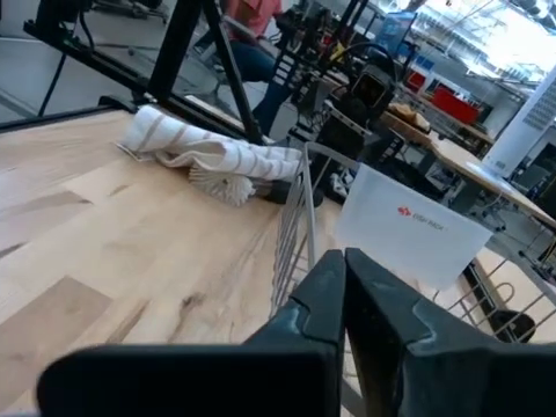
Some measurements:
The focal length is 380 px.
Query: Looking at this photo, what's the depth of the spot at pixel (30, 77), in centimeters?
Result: 243
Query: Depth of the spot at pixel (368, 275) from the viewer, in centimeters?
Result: 8
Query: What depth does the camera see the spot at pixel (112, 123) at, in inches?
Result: 23
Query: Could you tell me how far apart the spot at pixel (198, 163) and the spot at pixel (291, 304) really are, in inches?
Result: 19
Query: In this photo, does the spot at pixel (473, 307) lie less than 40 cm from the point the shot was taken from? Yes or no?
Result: no
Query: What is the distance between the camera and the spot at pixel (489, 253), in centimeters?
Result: 101
